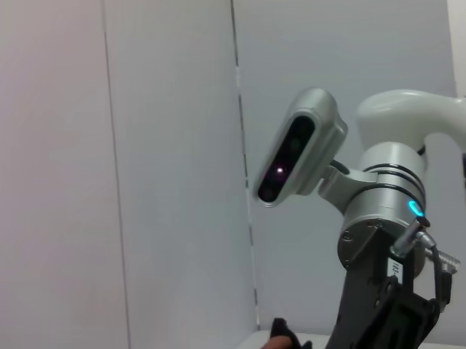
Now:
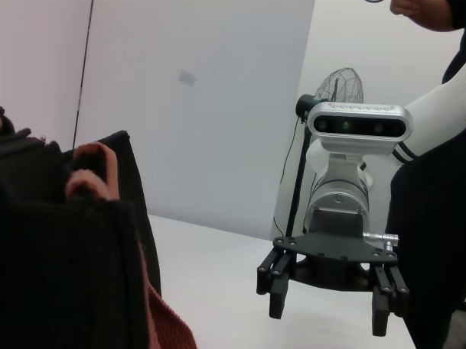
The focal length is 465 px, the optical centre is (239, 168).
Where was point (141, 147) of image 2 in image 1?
[317, 269]
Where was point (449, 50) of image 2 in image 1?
out of view
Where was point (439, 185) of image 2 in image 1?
out of view
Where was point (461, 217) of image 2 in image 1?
out of view
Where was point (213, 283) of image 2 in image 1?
out of view
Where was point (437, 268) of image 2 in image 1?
out of view
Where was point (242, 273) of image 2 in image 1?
out of view
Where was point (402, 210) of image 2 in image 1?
out of view
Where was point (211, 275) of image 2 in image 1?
out of view
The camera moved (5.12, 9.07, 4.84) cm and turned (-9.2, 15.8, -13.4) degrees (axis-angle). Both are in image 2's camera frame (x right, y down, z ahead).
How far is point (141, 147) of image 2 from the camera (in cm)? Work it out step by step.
Same point in image 1: (317, 269)
Lens distortion: small
Corrected for the turn = (317, 269) rotated by (9.2, -15.8, 13.4) degrees = (172, 193)
Disparity in y = 193 − 147 = 46 px
Pixels from centre = 193 − 168 = 25 px
Depth = (focal length × move down − pixels from centre × move ahead) / disparity = (465 × 9.07 − 25 × 4.84) / 46 = (4217.55 − 121) / 46 = 4096.55 / 46 = 89.1 cm
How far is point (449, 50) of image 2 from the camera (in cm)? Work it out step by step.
Same point in image 1: out of view, so can't triangulate
Estimated depth ≈ 244.2 cm
